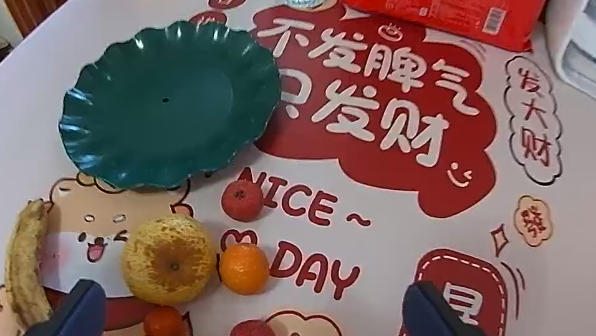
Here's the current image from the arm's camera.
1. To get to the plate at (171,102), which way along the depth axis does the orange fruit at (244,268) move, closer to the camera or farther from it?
farther
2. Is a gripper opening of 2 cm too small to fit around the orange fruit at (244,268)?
yes
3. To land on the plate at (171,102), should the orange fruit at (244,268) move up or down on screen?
up
